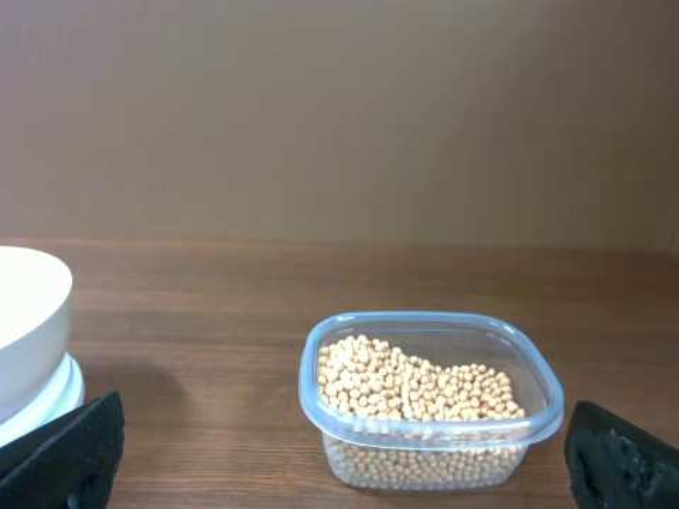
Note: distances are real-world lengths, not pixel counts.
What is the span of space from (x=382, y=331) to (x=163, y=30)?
0.430m

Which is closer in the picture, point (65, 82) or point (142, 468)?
point (142, 468)

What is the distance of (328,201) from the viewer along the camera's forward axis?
0.617m

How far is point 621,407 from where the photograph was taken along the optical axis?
0.367 metres

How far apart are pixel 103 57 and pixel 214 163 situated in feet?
0.556

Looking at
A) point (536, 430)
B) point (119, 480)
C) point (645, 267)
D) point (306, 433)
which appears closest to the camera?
point (536, 430)

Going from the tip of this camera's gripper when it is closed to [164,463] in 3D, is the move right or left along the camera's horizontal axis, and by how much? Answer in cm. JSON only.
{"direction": "left", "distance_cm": 11.7}

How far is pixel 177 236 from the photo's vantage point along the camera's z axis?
63.1 centimetres

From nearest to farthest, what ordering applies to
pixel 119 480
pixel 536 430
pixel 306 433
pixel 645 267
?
1. pixel 536 430
2. pixel 119 480
3. pixel 306 433
4. pixel 645 267

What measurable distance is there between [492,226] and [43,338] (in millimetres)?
545

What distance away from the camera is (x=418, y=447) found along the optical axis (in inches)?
9.57

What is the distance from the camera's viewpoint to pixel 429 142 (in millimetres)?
587

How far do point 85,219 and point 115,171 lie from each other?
0.276 ft

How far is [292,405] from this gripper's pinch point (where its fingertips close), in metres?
0.277

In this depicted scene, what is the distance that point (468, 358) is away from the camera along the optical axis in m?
0.348

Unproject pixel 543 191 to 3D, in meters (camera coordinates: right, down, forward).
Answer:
(0.280, -0.086, 0.621)

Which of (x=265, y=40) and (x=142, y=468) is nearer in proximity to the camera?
(x=142, y=468)

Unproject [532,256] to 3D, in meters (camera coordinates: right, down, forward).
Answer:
(0.267, 0.003, 0.628)

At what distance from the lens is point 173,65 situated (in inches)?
21.20

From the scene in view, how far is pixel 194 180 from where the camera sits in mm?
599

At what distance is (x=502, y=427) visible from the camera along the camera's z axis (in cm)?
24.7

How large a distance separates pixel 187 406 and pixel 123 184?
0.361 m

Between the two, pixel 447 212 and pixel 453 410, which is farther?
pixel 447 212

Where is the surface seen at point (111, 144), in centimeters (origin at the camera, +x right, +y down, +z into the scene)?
(-28.6, -13.7, 57.5)

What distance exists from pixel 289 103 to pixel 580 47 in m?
0.359

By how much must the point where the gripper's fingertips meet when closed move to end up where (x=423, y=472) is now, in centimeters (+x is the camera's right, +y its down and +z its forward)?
(4.9, 9.6, 17.7)

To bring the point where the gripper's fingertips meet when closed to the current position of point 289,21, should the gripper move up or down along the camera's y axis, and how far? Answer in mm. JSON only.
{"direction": "up", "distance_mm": 301}
